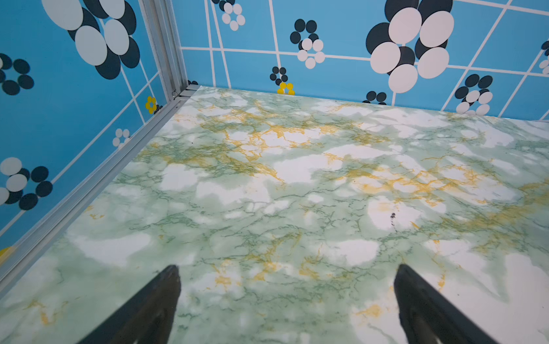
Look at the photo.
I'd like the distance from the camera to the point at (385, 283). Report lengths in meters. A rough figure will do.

Depth: 0.19 m.

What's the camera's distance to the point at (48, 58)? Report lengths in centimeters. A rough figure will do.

That's 25 cm.

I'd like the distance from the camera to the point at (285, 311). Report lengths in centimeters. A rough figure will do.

Maybe 18 cm.

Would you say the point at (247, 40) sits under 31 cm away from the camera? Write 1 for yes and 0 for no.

0

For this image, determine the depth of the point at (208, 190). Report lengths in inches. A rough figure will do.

Roughly 10 in.

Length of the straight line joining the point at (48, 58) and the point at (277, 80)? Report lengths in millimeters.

It comes to 332 mm.

